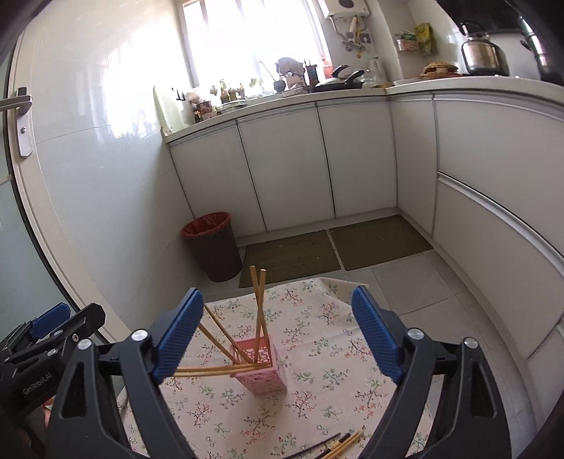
Operator: How far from the camera would you say point 268,196 is?
Robot: 117.1 centimetres.
Operator: Depth to point 434,111, please.
Robot: 57.5 centimetres.
Operator: Which one's further back, point 196,321 or point 399,200?
Robot: Point 399,200.
Operator: Which is farther out, point 186,326 or point 391,136?
Robot: Point 391,136.
Operator: How far away does point 246,245 sit from the point where this was shot?
Robot: 135.9 centimetres.
